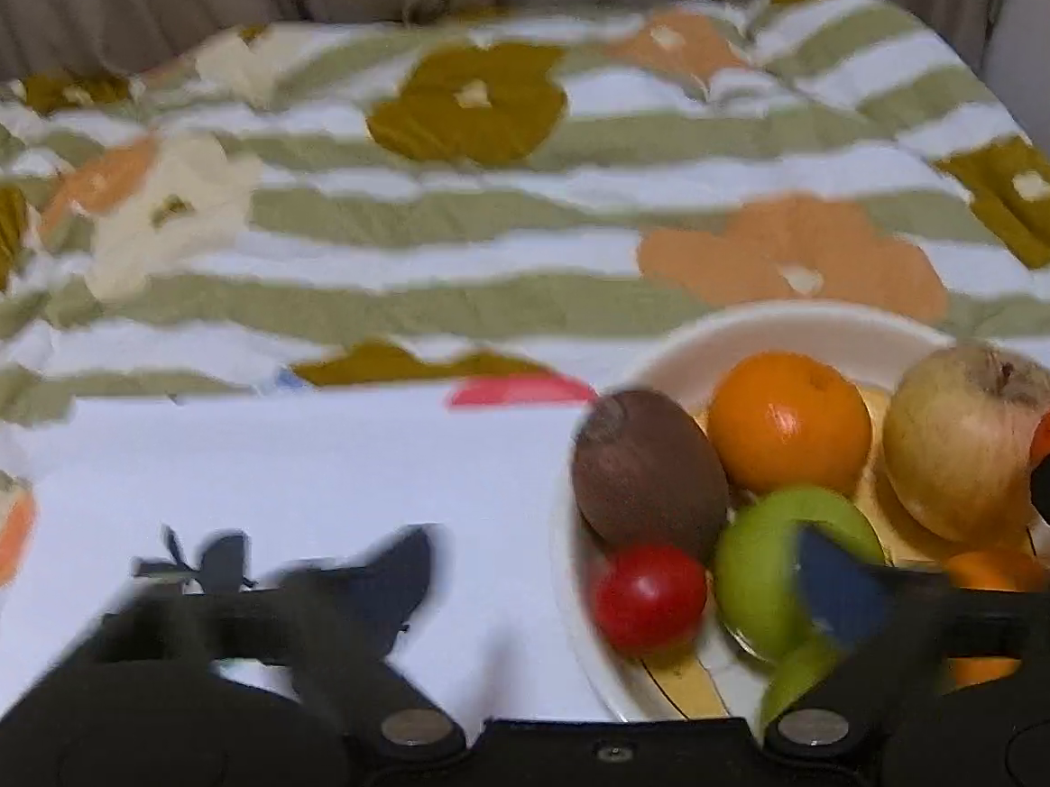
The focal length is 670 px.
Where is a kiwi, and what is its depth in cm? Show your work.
Pixel: (647, 473)
Edge pixels: (640, 542), (665, 395)
Span in the image = √((665 − 640)² + (542 − 395)²) = 149 px
Actual span ≈ 4.5 cm
Distance from the camera = focal length × actual span ÷ span in the image = 670 × 4.5 ÷ 149 = 20.2 cm
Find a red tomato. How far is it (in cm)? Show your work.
Pixel: (651, 591)
Edge pixels: (592, 599), (706, 599)
Span in the image = 706 − 592 = 114 px
Actual span ≈ 3.3 cm
Distance from the camera = focal length × actual span ÷ span in the image = 670 × 3.3 ÷ 114 = 19.4 cm
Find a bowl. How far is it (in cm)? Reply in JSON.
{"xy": [872, 347], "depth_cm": 26.7}
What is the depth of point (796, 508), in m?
0.19
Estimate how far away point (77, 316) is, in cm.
58.2
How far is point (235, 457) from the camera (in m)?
0.26
